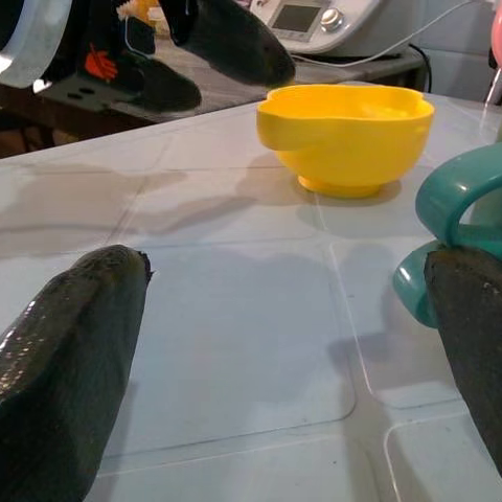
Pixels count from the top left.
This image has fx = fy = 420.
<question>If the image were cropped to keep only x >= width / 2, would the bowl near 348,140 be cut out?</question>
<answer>no</answer>
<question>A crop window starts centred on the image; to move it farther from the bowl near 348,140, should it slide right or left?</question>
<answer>left</answer>
